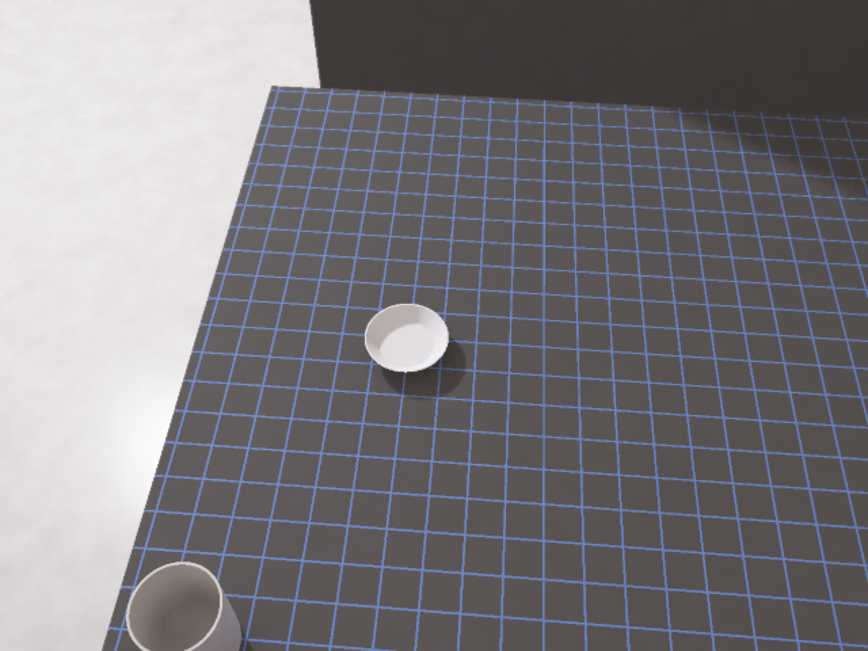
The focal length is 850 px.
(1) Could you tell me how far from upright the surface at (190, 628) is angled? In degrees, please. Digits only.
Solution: 90
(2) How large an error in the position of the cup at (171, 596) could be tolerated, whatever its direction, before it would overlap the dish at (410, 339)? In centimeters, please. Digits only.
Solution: 18.1
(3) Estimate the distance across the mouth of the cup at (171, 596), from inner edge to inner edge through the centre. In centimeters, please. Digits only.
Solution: 4.6
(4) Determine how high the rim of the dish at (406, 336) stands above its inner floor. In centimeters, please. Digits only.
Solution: 0.8
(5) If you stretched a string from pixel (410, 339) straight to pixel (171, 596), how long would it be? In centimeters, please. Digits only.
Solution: 23.1
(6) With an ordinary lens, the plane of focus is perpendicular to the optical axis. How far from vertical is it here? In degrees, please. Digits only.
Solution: 54
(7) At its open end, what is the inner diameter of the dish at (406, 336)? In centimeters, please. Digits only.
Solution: 5.7
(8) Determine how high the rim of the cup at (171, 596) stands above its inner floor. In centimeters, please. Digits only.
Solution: 5.4
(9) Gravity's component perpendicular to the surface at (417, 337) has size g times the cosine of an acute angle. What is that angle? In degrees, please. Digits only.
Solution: 0
